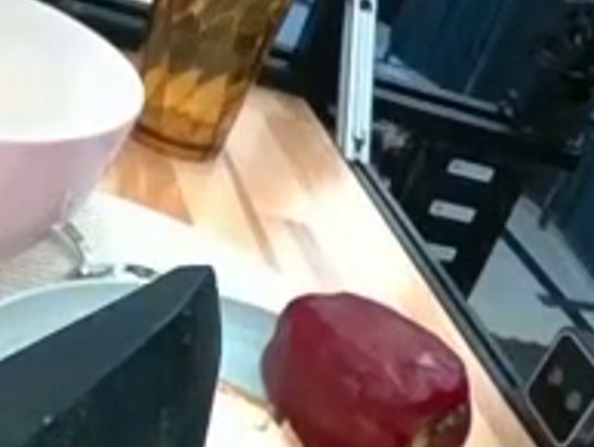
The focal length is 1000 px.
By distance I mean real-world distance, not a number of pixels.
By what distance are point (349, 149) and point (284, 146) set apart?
5.7 centimetres

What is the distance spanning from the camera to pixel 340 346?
14.59 inches

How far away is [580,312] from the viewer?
9.751 feet

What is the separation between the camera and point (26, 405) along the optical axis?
78 millimetres

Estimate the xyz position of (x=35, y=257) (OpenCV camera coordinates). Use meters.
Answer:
(-0.113, 0.014, 0.466)

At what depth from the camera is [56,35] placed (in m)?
0.466

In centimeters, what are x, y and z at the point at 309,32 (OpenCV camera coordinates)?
(1.2, -15.7, 81.9)

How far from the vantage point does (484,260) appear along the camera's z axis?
0.955 meters

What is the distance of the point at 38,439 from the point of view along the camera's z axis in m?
0.074

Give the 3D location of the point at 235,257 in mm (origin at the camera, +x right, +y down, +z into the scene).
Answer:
(-30, 17, 534)

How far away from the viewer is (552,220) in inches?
132.87

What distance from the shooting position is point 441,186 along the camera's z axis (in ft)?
2.954

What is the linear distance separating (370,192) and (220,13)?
17.7cm

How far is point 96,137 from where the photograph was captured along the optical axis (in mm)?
373

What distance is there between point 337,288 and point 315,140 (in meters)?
0.221

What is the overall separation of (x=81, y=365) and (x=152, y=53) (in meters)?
0.540
